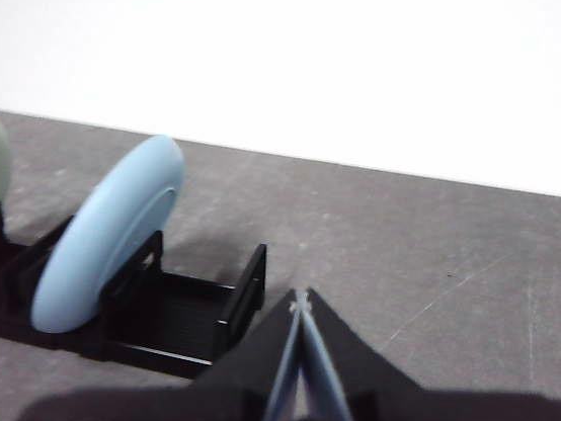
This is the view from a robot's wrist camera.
**Question:** How far back is the surface at (342, 120) relative to the surface at (509, 344), as seen by the camera? Tell me briefly.
**Answer:** Roughly 0.340 m.

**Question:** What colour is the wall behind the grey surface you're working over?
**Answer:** The background behind the surface is white.

**Question:** How far back from the lens is the blue plate at (107, 237)? Tell me briefly.
**Answer:** It's 0.341 m away.

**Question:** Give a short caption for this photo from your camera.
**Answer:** Robot gripper near a loaded dish rack

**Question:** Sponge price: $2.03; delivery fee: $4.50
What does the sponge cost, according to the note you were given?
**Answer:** $2.03

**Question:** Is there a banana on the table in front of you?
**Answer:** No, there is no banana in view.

**Question:** At what distance from the camera does the surface at (493, 94) appear? Tell me briefly.
**Answer:** 0.723 m or so.

